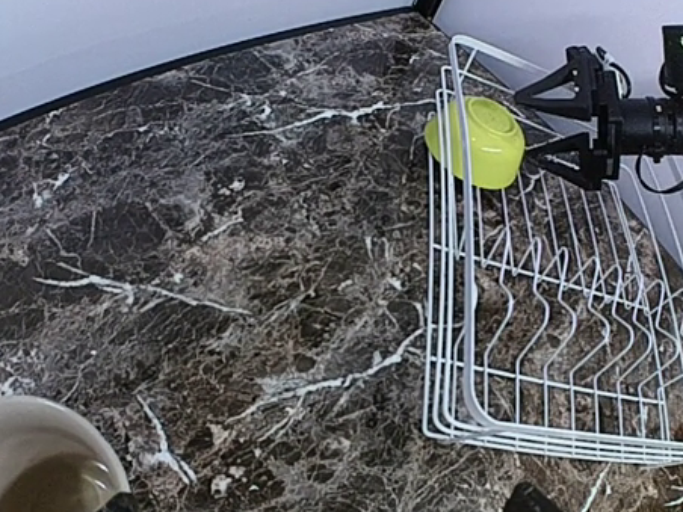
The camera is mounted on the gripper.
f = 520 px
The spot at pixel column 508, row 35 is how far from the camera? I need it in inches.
28.8

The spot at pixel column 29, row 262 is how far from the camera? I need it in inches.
13.8

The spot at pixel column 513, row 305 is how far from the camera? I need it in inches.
18.7

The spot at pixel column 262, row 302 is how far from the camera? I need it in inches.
15.7

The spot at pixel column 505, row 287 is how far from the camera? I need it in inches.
19.0

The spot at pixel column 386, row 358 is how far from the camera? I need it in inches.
16.0

